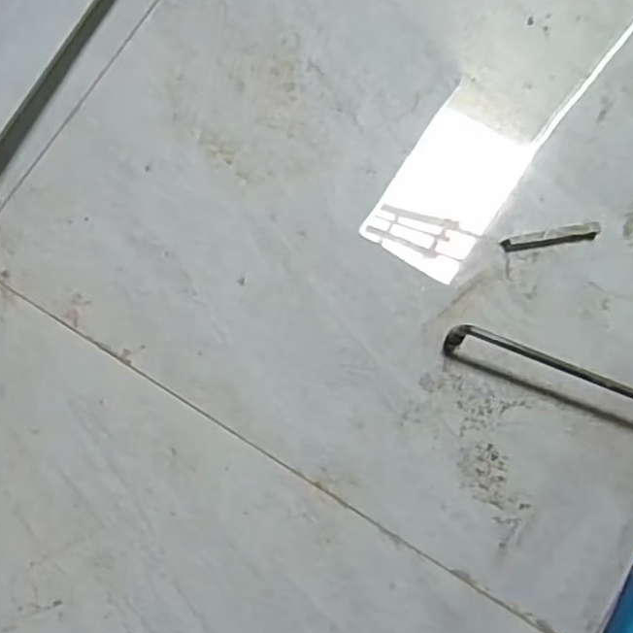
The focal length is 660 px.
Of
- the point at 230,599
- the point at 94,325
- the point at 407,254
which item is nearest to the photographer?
the point at 230,599

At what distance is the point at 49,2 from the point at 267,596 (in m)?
0.53

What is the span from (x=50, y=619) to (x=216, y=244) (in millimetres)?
338

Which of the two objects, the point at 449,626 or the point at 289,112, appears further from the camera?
the point at 289,112

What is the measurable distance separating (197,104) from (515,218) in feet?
0.98

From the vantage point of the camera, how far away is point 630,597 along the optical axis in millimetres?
525

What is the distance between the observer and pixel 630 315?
60.7 cm

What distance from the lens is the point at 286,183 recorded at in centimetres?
60.9

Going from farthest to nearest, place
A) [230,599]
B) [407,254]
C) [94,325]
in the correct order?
[407,254] > [94,325] > [230,599]

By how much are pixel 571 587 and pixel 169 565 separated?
0.32 m

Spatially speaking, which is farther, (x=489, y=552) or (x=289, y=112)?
(x=289, y=112)

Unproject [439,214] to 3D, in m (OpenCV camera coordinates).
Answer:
(0.103, -0.086, 0.615)

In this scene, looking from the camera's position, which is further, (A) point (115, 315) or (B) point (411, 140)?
(B) point (411, 140)

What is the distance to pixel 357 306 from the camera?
1.897ft

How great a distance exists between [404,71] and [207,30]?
0.611 feet

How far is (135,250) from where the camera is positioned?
0.57 metres

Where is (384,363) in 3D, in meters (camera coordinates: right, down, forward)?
(0.054, 0.042, 0.567)

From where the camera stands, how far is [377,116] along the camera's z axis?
25.14 inches

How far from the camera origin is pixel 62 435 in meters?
0.52

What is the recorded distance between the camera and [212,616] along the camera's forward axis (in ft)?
1.60

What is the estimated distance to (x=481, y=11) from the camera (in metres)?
0.69

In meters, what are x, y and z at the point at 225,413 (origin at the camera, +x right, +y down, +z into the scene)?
(-0.076, 0.081, 0.537)

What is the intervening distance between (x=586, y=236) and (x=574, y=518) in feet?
0.80
